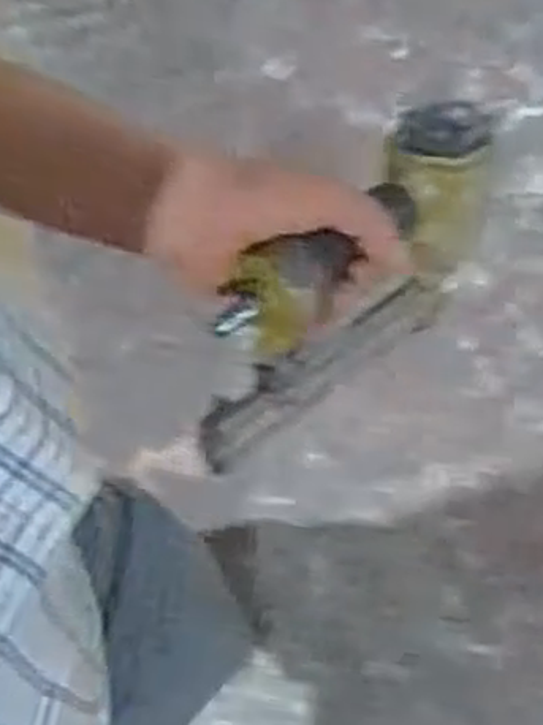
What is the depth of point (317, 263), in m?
0.68
